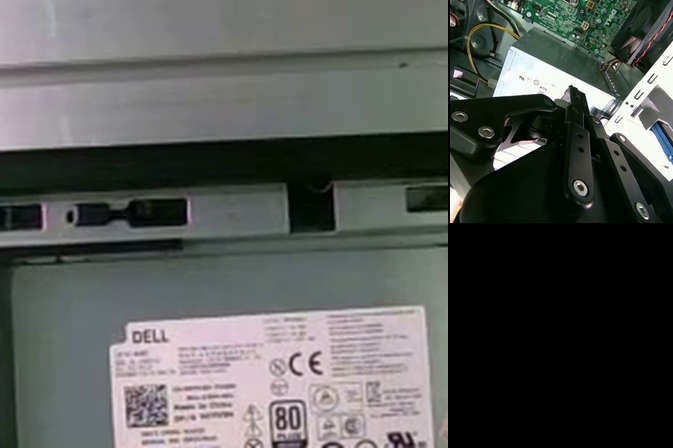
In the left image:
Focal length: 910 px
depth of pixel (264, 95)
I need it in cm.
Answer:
38.8 cm
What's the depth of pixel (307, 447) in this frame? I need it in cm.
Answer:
21.6 cm
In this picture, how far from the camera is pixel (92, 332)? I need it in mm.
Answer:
216 mm
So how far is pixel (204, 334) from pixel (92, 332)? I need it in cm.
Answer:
2.7 cm
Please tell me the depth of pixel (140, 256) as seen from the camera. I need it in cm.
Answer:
21.8 cm
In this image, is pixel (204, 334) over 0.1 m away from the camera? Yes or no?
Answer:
yes
